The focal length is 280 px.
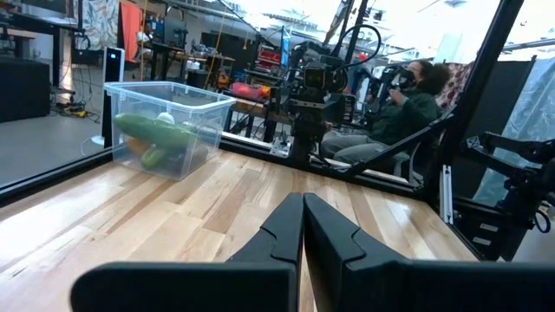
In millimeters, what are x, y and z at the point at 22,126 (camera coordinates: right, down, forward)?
(-2497, -305, 2699)

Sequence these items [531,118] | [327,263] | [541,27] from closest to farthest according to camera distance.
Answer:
[327,263] < [531,118] < [541,27]

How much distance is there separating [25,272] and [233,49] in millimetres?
5162

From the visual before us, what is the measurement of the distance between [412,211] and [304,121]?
344 mm

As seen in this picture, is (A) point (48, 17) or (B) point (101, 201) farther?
(A) point (48, 17)

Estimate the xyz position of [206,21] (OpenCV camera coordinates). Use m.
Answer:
(-1.267, -2.404, 4.892)

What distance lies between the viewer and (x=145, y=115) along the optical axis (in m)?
0.505

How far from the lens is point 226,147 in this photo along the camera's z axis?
30.98 inches

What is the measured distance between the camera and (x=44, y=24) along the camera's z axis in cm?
327.1

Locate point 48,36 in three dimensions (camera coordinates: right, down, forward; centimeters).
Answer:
(-284.7, -149.9, 342.4)

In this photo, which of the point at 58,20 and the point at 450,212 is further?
the point at 58,20

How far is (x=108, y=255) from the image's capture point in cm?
32.3

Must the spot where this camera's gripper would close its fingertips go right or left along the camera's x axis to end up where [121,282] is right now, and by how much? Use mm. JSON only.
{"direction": "left", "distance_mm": 30}

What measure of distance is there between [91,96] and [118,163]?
4.200 metres

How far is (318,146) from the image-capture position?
82.1 centimetres

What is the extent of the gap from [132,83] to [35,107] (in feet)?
10.930

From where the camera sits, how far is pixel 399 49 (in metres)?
4.906

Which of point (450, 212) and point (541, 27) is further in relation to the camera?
point (541, 27)

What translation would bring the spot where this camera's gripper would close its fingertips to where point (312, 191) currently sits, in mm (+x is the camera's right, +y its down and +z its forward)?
(67, 57, 541)

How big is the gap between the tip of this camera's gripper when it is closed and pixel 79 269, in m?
0.305

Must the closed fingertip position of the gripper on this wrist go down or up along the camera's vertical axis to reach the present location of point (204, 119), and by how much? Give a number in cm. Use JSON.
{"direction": "up", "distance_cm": 9.3}

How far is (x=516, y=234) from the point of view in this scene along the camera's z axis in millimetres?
760

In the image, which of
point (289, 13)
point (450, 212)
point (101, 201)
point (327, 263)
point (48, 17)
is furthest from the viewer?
point (289, 13)

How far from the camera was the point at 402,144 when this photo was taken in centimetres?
71.7

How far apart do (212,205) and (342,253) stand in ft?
1.459

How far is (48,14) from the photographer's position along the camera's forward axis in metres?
3.325

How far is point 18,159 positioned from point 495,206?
2.960 meters
